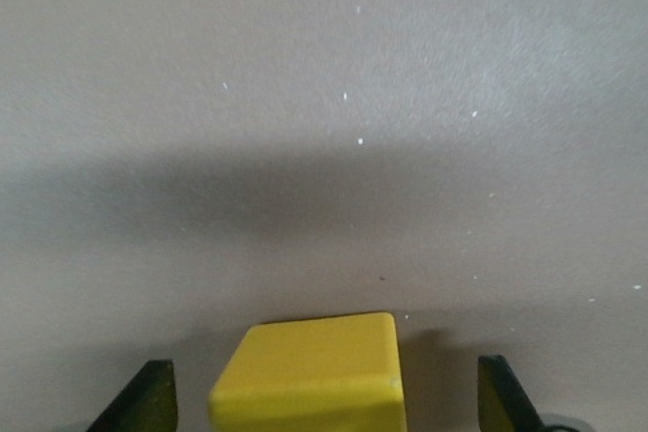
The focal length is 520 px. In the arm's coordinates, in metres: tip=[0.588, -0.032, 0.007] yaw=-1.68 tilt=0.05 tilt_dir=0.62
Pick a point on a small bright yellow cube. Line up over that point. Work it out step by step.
Small bright yellow cube: pixel (311, 410)
Where the gripper would land: (327, 372)
Gap right in the picture: about -0.002 m
Gap up in the picture: about 0.005 m, after correcting for the viewing angle (in raw pixels, the point is below the landing spot)
Picture right, in the arm's axes = (cos(yaw), sin(yaw)) = (cos(-1.68), sin(-1.68)) = (-0.109, -0.994)
Picture up, in the arm's axes = (-sin(yaw), cos(yaw)) = (0.994, -0.109)
Move = gap right * picture right + gap up * picture up = -0.002 * (-0.109, -0.994) + 0.005 * (0.994, -0.109) = (0.005, 0.001) m
New position = tip + move = (0.588, -0.032) + (0.005, 0.001) = (0.593, -0.031) m
Length of the move = sqrt(0.005^2 + 0.001^2) = 0.005 m
Lined up to begin with (within 0.02 m)? 0.005 < 0.02, so yes
